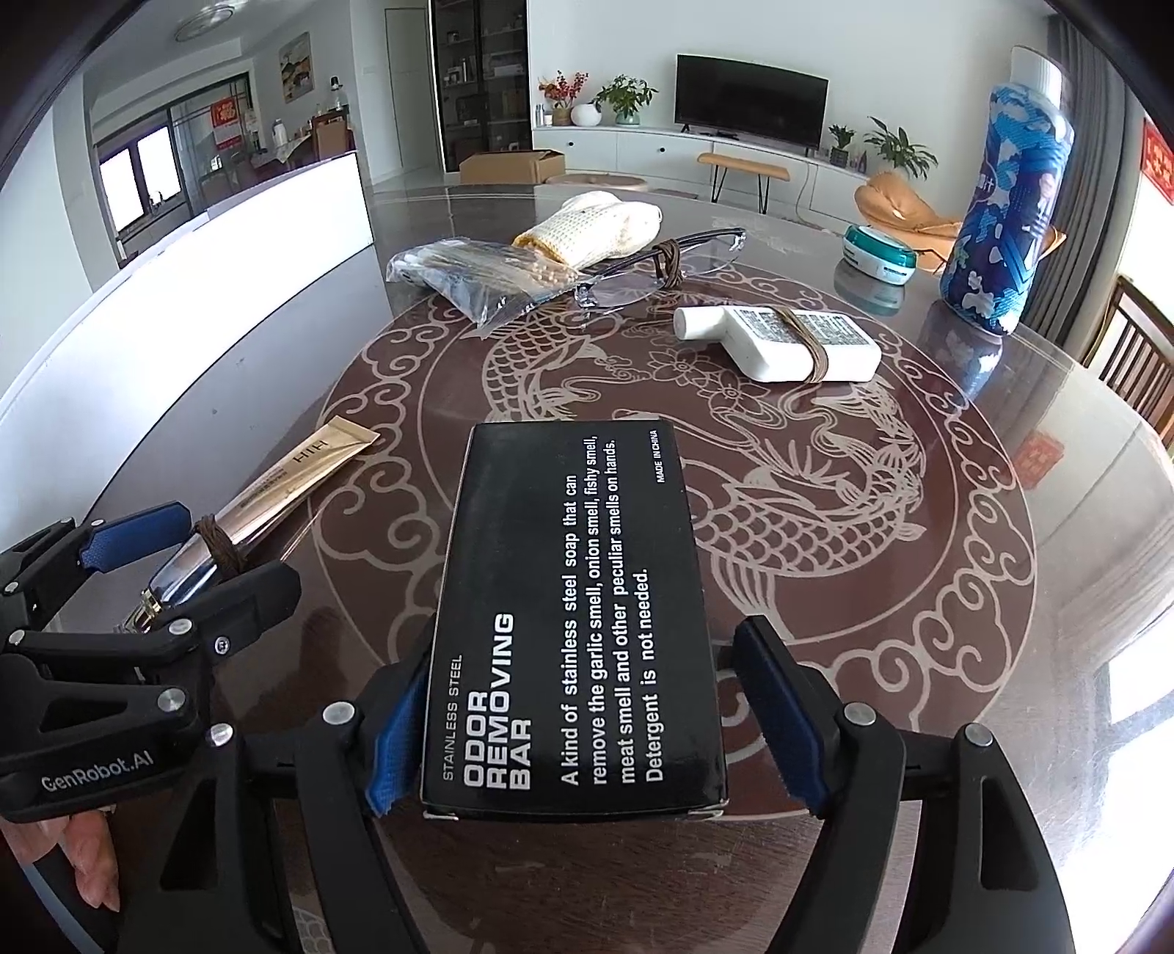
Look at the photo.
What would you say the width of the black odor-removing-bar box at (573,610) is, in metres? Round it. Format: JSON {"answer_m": 0.06}
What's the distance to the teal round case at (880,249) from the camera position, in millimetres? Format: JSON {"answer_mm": 290}
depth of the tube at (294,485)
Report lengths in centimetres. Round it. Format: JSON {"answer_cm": 15}
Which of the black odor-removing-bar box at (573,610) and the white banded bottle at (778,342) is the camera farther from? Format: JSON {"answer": "white banded bottle"}
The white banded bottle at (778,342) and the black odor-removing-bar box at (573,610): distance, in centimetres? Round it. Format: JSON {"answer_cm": 16}
